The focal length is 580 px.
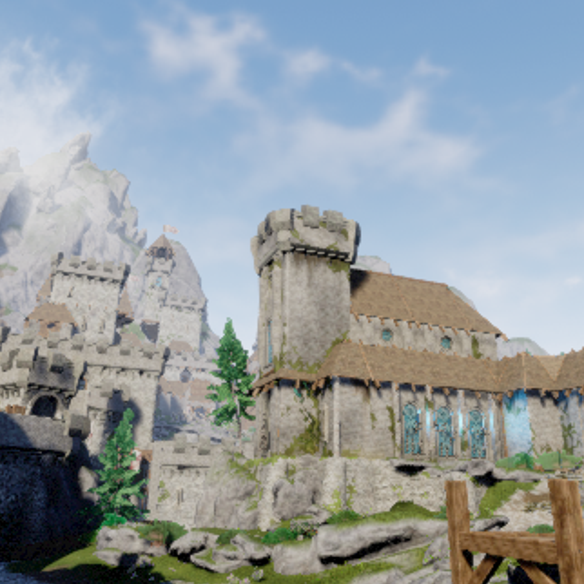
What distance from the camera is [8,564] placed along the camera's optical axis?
38.3m

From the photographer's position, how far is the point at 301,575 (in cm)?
3086

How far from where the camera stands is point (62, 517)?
47.7m

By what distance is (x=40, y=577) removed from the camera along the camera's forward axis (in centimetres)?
3428

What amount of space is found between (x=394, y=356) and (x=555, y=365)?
13.4 metres

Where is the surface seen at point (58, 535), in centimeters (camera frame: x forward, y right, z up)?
(4647, -1868, -1945)

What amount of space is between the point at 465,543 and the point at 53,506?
4400 centimetres

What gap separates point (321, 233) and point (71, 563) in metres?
30.6

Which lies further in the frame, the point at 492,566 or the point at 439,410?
the point at 439,410

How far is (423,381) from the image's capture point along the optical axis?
4595 centimetres

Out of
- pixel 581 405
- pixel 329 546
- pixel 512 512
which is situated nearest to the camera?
pixel 329 546

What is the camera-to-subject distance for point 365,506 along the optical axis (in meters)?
40.4

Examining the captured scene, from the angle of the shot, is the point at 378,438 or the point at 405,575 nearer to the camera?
the point at 405,575

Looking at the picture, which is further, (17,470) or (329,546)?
(17,470)

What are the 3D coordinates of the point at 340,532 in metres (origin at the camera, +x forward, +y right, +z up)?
(30.55, 2.43, -12.36)

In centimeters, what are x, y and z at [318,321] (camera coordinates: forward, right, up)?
(4784, 209, -241)

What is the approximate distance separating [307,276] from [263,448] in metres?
14.3

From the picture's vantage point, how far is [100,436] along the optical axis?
68624mm

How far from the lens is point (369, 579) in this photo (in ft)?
91.8

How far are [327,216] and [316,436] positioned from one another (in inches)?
725

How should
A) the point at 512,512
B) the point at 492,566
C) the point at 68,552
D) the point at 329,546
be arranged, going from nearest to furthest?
the point at 492,566 → the point at 329,546 → the point at 512,512 → the point at 68,552

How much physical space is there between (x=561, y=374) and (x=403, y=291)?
14651 millimetres

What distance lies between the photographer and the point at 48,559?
40.1 m
